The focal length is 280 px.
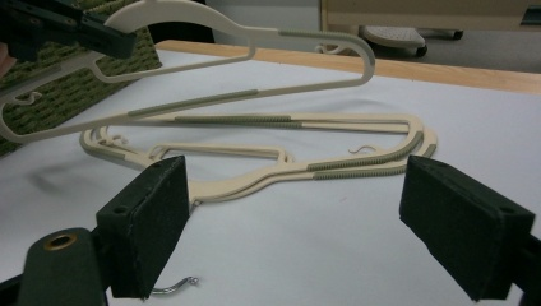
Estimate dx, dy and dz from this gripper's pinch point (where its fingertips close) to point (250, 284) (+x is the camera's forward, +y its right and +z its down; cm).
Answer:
(7.9, -2.2, 8.5)

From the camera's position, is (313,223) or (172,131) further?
(172,131)

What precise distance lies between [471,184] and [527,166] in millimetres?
220

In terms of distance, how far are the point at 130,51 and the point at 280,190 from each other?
0.183 meters

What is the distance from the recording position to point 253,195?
0.251m

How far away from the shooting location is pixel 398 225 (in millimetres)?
208

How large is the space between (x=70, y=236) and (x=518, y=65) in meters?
1.987

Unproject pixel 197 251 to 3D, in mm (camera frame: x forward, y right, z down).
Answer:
(216, -57, 78)

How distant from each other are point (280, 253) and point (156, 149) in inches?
7.69

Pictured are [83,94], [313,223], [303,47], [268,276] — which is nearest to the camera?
[268,276]

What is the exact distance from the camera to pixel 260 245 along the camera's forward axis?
8.39 inches

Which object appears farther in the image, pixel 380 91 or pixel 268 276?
pixel 380 91

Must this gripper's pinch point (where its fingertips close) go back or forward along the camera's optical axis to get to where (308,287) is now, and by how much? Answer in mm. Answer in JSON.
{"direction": "forward", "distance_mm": 72}

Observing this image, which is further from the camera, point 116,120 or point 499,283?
point 116,120

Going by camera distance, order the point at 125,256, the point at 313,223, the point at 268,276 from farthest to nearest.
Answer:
the point at 313,223, the point at 268,276, the point at 125,256

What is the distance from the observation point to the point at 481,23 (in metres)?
1.107

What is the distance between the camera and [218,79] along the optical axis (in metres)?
0.440

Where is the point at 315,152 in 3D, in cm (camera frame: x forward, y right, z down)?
(28.1, 4.6, 0.0)

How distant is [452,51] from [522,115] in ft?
5.661

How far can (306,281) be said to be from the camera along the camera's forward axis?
188 millimetres

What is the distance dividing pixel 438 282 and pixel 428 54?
1.866 meters

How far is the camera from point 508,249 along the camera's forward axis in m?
0.065

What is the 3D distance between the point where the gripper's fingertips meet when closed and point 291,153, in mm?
173

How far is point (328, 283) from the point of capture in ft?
0.606

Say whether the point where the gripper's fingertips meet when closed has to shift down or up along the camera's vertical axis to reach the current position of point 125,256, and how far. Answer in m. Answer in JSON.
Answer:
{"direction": "down", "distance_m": 0.019}

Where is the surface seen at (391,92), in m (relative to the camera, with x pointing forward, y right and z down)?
(0.342, 0.150, -0.075)

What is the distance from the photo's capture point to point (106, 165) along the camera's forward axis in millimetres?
316
